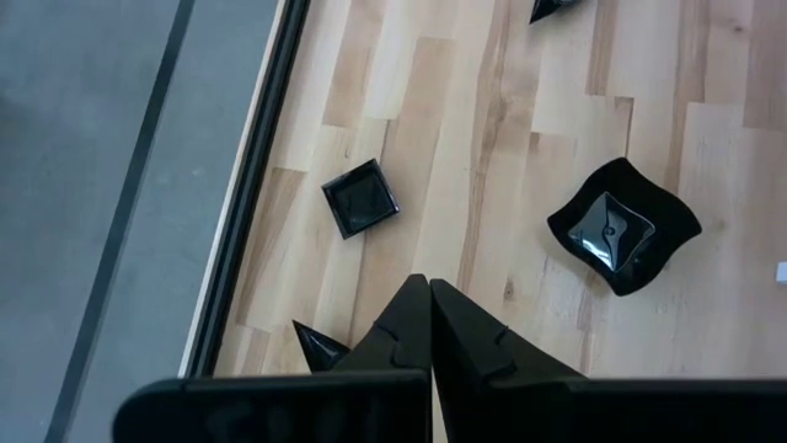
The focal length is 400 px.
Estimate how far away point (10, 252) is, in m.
1.635
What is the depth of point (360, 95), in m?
0.432
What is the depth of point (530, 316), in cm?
35.4
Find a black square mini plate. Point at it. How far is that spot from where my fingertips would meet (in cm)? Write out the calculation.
Where the fingertips would meet: pixel (433, 294), depth ≈ 11.0 cm
Black square mini plate: pixel (359, 196), depth ≈ 40.0 cm
Forward = object depth − fingertip depth = 40.0 − 11.0 = 29.0 cm
Right of the fingertips ≈ -4.7 cm
Down from the fingertips ≈ -4.8 cm
Total distance = √(forward² + right² + down²) = √(29.0² + (-4.7)² + (-4.8)²) = 29.8 cm
